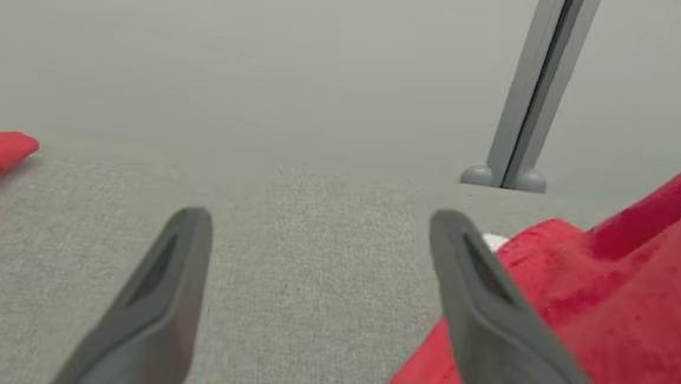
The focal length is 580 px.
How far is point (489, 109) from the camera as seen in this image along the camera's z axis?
70.0 cm

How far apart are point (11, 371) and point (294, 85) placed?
505 millimetres

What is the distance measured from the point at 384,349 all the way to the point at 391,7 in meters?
0.466

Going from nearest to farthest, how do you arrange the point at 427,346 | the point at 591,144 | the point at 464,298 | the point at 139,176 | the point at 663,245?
the point at 464,298 < the point at 663,245 < the point at 427,346 < the point at 139,176 < the point at 591,144

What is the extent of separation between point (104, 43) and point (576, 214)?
53.4 cm

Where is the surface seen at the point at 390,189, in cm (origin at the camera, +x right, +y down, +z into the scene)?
(3.5, -0.2, 40.9)

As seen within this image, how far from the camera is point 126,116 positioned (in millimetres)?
703

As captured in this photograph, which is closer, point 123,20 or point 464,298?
point 464,298

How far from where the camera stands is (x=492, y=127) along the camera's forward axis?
0.712m

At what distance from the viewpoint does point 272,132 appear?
71.3 cm

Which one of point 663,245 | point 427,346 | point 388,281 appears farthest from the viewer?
point 388,281

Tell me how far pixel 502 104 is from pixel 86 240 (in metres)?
0.529

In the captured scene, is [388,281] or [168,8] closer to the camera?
[388,281]

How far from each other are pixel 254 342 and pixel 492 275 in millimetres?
183

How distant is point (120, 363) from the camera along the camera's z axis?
71 millimetres

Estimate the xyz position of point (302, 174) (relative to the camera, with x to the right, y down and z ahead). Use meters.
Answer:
(-0.027, -0.013, 0.412)

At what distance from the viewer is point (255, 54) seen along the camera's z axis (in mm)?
663

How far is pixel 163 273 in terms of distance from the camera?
0.284 feet

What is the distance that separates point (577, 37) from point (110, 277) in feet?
1.898

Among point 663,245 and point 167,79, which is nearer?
point 663,245

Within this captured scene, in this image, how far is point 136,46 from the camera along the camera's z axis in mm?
657

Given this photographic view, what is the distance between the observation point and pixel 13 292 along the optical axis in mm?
260

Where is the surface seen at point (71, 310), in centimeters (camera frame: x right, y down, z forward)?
(-11.9, 5.2, 25.5)
